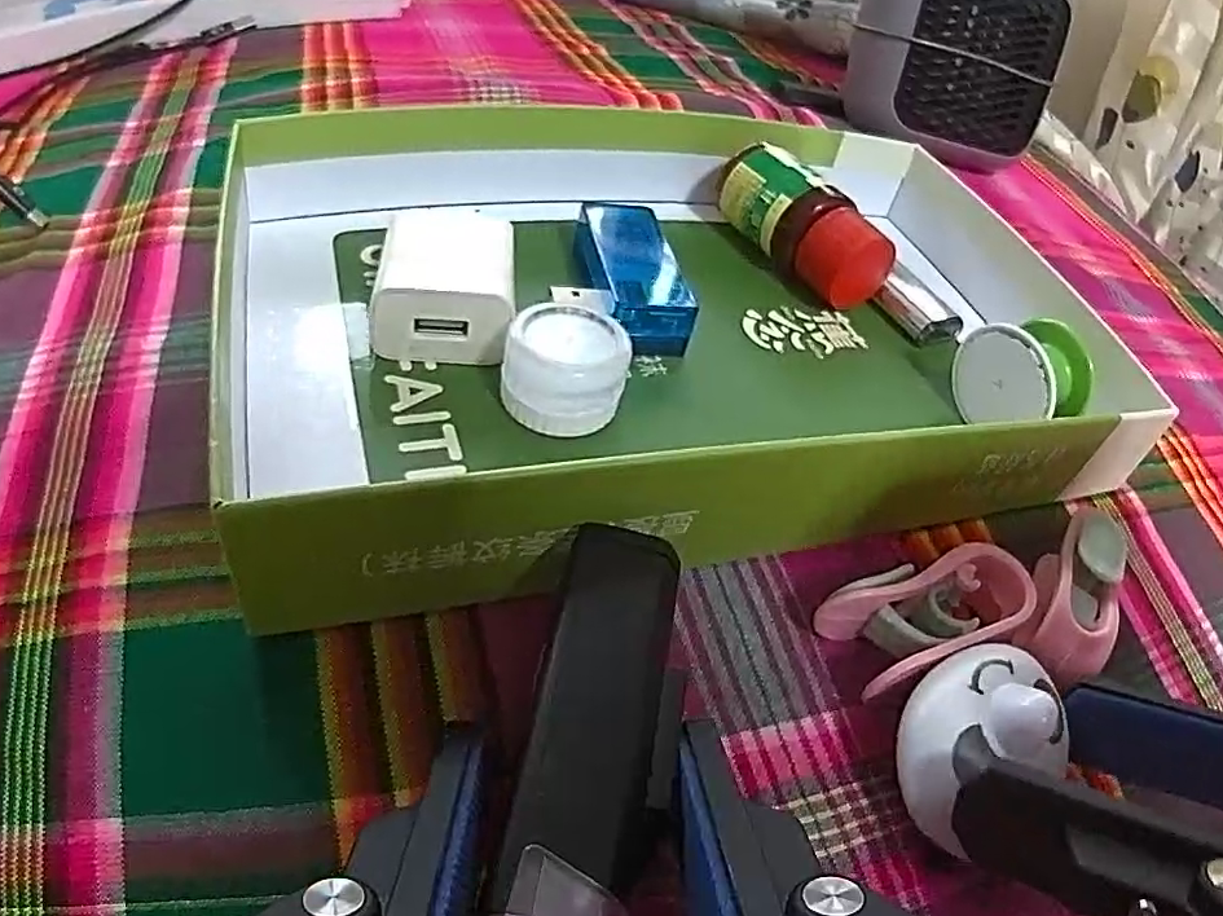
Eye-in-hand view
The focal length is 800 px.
Input: If this photo were printed on thin paper and viewed from the printed side, on which side would the grey fan heater be: right or left?
Output: right
Input: Which of the white charger or the grey fan heater could a straight wire from the camera reach using the shorter length?
Output: the white charger
Input: Which direction, right or left, would the red-capped bottle @ (808, 221) need to go to end up on the other side of the white charger as seen by the camera?
Output: left
Input: Would the left-right distance between the red-capped bottle @ (808, 221) and the white charger start shrinking if the red-capped bottle @ (808, 221) rolled toward the right of the picture?
Output: no
Input: Which of the white charger or the grey fan heater sits with a smaller gap to the image's upper border?
Output: the grey fan heater
Input: Sorting objects by depth in ascending order, with depth measured from the camera, which comes first, the white charger or the grey fan heater?
Output: the white charger
